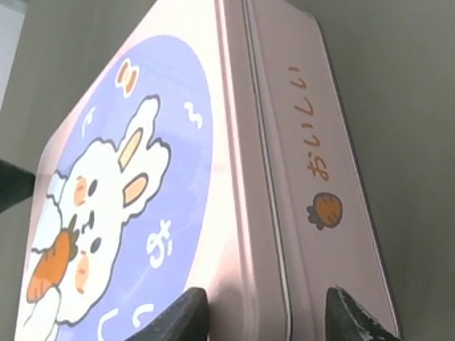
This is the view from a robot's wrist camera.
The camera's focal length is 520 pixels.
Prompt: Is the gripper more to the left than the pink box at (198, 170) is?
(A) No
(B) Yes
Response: A

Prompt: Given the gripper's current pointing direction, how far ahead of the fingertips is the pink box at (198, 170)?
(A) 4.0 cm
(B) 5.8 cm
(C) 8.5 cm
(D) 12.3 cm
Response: A

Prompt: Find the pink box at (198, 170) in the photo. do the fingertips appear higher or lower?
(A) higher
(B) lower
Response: B

